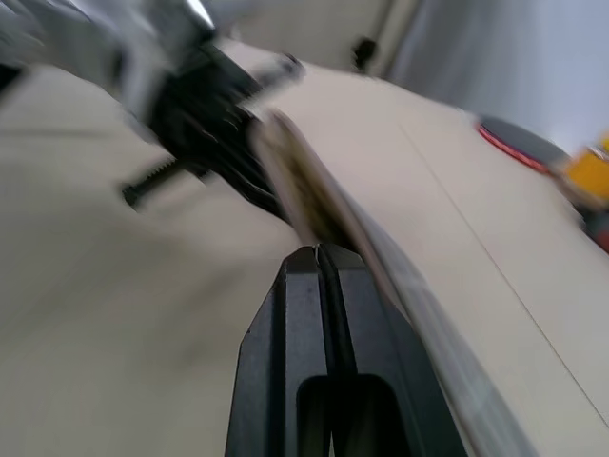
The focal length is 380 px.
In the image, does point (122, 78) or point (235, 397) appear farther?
point (122, 78)

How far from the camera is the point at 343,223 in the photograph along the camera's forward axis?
109 millimetres

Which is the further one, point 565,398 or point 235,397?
point 565,398

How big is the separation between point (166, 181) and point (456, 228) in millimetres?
274

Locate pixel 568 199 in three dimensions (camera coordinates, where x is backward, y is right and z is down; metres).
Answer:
(-0.512, 0.370, -0.040)

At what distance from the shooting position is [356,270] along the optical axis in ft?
0.24

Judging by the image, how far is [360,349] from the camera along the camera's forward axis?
0.06m

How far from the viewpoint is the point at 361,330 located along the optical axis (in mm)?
63

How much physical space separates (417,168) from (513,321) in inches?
8.60

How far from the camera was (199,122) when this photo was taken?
19.1 centimetres

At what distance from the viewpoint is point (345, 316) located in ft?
0.21

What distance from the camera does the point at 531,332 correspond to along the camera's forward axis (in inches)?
10.79

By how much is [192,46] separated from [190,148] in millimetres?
49

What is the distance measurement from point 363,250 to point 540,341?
0.24 m

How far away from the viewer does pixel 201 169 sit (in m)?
0.20

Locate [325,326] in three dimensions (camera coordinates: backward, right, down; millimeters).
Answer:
(-67, 5, 17)

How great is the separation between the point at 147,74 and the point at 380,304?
16.5 cm

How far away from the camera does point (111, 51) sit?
176 millimetres

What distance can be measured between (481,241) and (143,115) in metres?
0.31

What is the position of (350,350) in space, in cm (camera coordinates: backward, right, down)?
(-6.1, 0.8, 2.0)
